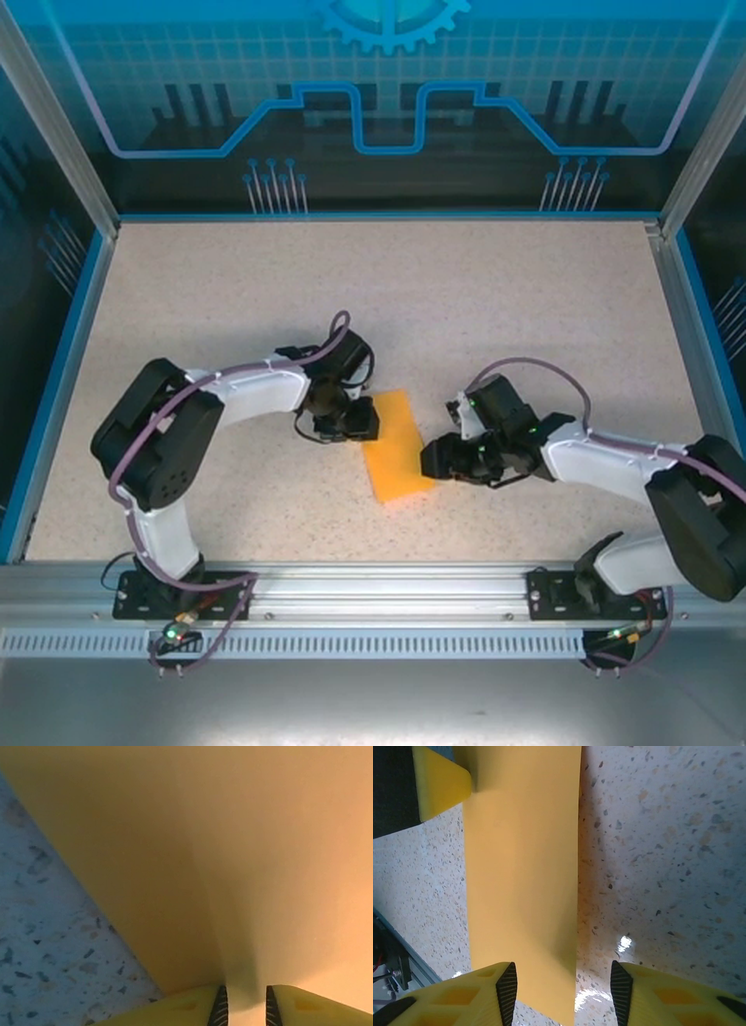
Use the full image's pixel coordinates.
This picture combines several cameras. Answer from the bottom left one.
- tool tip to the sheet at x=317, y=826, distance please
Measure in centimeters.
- 4.6 centimeters
